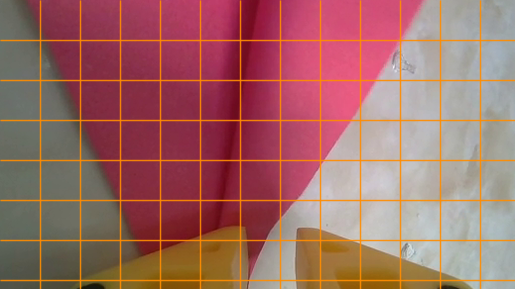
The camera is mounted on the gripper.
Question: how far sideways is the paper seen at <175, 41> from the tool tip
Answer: Left: 2 cm.

